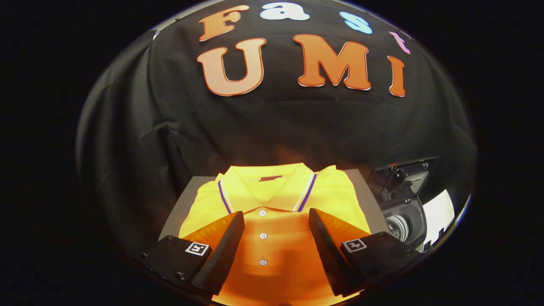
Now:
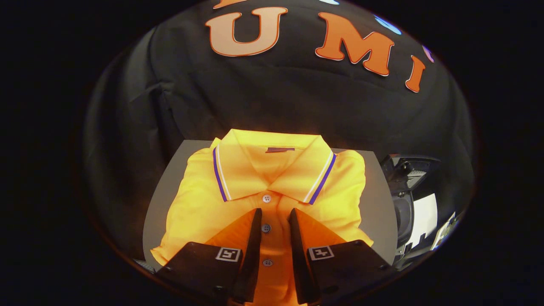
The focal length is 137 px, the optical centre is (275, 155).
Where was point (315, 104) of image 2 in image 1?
[309, 133]
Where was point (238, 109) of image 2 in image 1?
[240, 145]
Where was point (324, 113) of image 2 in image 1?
[319, 140]
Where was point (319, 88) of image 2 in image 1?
[310, 117]
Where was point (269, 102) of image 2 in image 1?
[267, 137]
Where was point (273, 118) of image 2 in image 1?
[273, 151]
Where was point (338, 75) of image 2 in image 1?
[324, 101]
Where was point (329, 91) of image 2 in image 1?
[319, 118]
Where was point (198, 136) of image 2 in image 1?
[205, 171]
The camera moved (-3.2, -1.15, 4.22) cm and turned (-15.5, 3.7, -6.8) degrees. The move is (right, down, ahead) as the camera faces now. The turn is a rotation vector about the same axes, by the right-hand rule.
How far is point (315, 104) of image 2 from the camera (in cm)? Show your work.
Same point in image 1: (309, 133)
Lens distortion: too large to triangulate
Estimated depth: about 57.0 cm
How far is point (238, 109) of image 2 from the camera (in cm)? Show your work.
Same point in image 1: (240, 145)
Lens distortion: too large to triangulate
Estimated depth: about 62.1 cm
